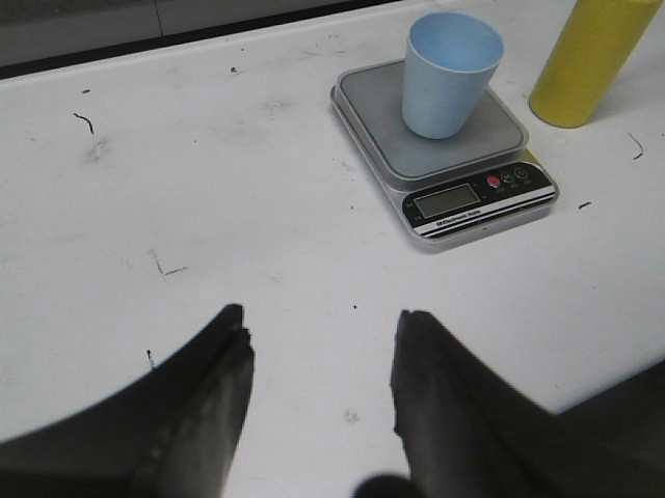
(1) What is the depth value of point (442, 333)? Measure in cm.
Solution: 10.3
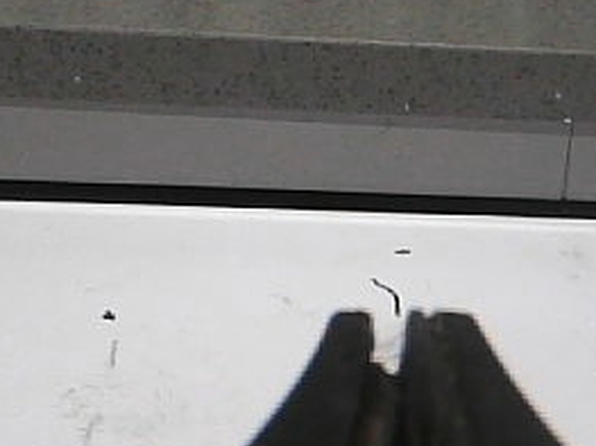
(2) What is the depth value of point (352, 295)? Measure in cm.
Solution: 51.9
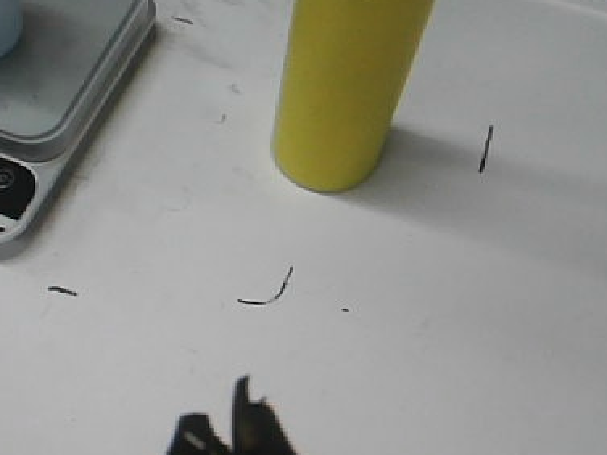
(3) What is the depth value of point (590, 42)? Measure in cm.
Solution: 55.7
